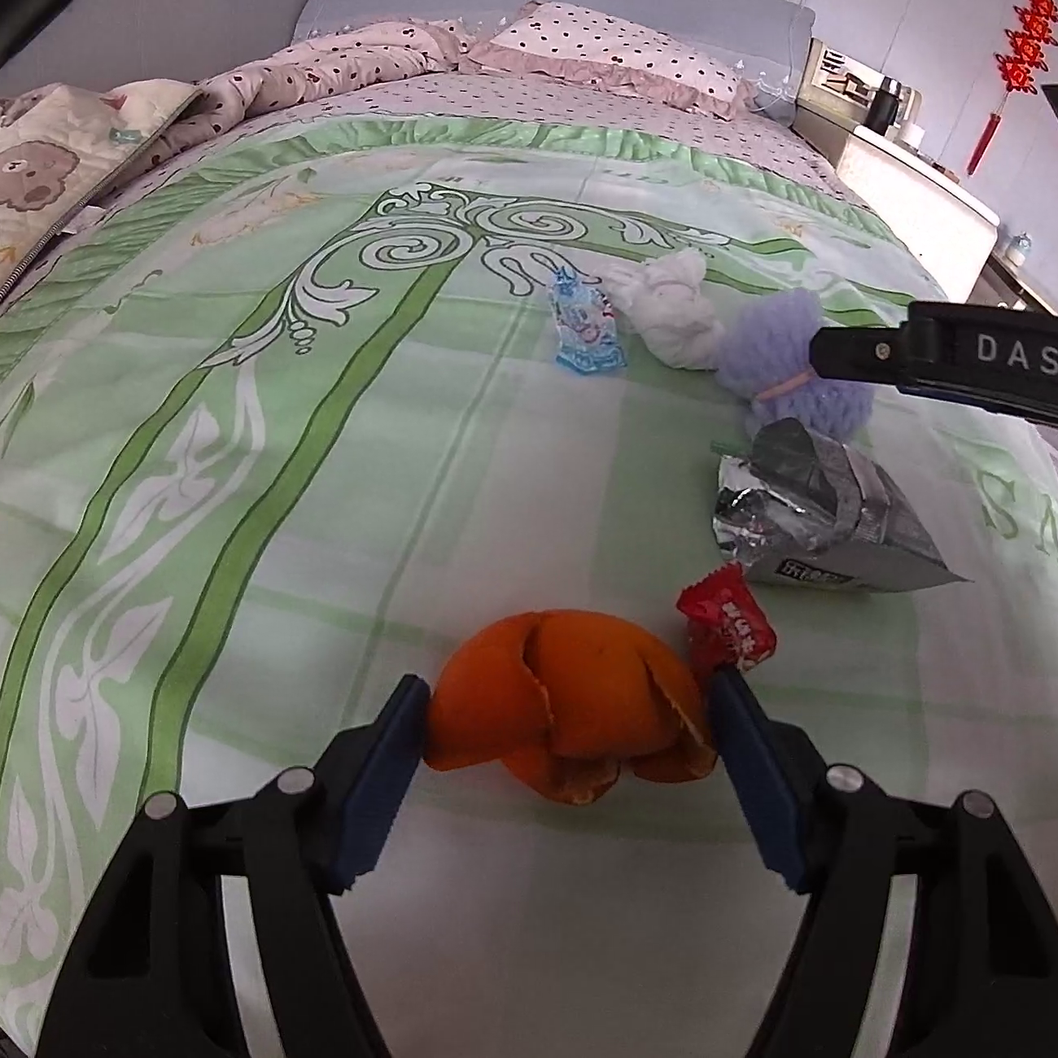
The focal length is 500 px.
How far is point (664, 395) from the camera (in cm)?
19.9
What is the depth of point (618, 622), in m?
0.11
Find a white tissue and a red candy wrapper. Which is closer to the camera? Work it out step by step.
White tissue: pixel (656, 295), depth ≈ 19.1 cm
Red candy wrapper: pixel (728, 626), depth ≈ 11.8 cm
Compare the depths: 11.8 < 19.1
Closer to the camera: red candy wrapper
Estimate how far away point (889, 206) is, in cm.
74.4
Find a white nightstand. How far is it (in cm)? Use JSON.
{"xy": [914, 200], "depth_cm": 70.7}
